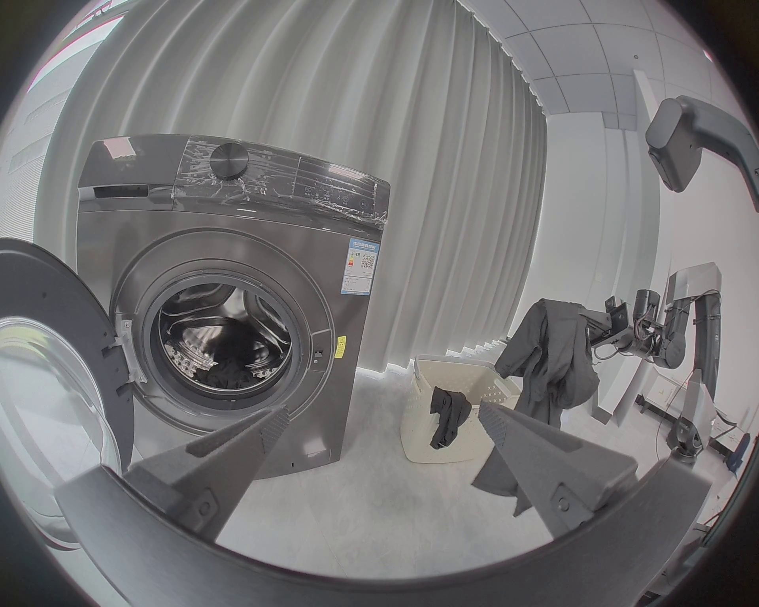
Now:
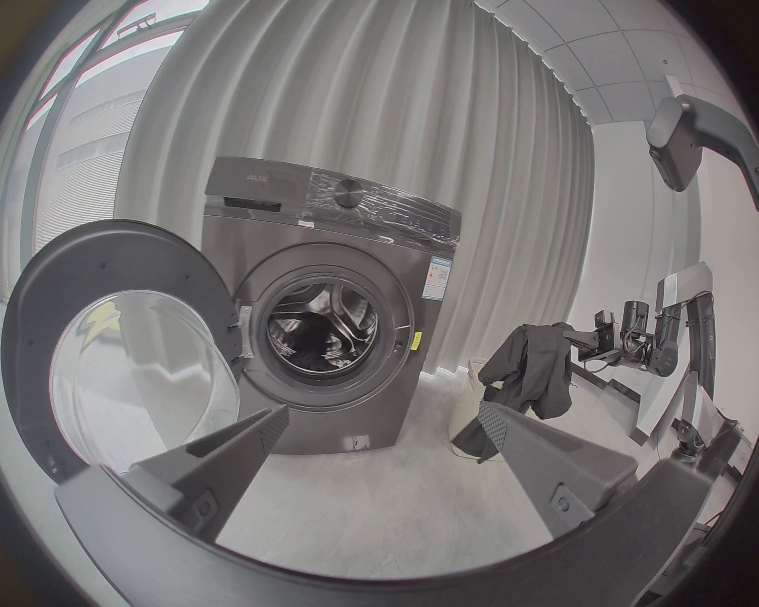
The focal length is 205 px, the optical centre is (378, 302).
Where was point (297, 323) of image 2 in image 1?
[217, 329]
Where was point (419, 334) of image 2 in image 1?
[343, 339]
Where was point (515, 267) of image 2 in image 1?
[463, 253]
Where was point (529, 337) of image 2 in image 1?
moved
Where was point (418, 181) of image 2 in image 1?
[352, 159]
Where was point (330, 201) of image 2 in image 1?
[206, 173]
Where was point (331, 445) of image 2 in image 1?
[268, 467]
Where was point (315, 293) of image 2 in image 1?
[227, 294]
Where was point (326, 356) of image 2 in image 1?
[253, 365]
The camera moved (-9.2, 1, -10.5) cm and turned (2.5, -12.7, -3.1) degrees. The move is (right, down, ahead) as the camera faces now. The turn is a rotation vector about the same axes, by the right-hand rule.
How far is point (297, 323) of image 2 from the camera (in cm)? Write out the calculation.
In image 1: (217, 329)
Lens distortion: too large to triangulate
Depth ≈ 75.6 cm
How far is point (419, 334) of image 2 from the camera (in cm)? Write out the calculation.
In image 1: (343, 339)
Lens distortion: small
With the camera's turn undone = (343, 339) rotated by (-2.5, 12.7, 3.1) degrees = (386, 347)
Parallax in x = 386 - 419 = -33 px
Pixels from centre = 386 - 378 = 8 px
Depth = (focal length * move right - pixels from centre * move ahead) / parallax = (205 * (-9.2) - 8 * (-10.5)) / (-33) = (-1886 - (-84)) / (-33) = -1802 / (-33) = 54.6 cm
